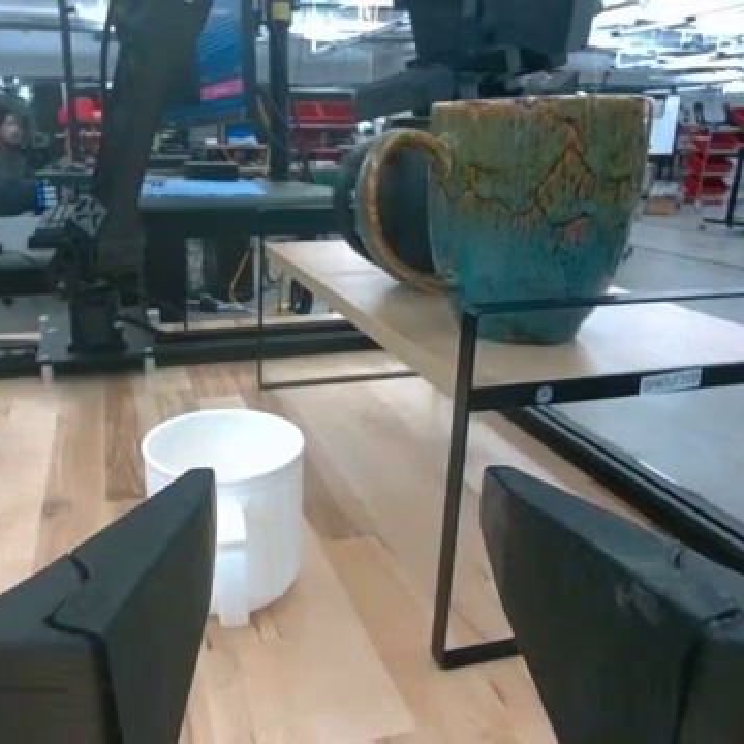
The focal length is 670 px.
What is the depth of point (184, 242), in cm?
110.9
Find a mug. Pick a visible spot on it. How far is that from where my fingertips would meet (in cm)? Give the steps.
Where the fingertips would meet: pixel (350, 489), depth ≈ 10.9 cm
Mug: pixel (538, 158), depth ≈ 28.8 cm
Ahead = object depth − fingertip depth = 28.8 − 10.9 = 17.9 cm
Right of the fingertips ≈ 9.9 cm
Down from the fingertips ≈ -11.2 cm
Total distance = √(ahead² + right² + down²) = √(17.9² + 9.9² + (-11.2)²) = 23.3 cm
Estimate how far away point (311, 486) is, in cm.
50.5
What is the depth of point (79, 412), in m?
0.635
